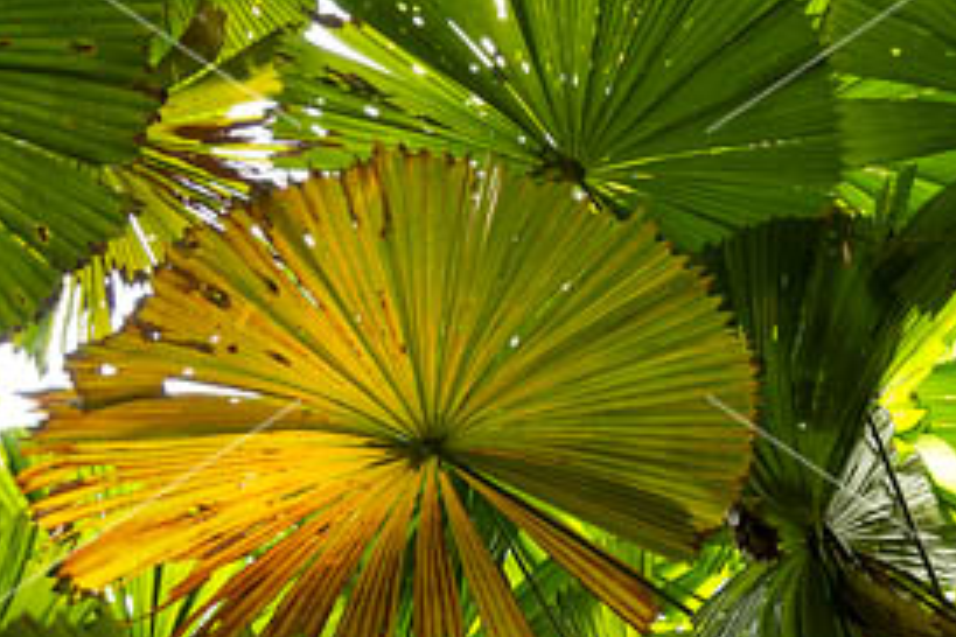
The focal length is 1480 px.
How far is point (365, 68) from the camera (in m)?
2.173
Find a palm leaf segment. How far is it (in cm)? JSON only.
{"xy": [400, 418], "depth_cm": 186.9}
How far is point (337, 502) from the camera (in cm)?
190.6
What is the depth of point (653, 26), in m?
2.065
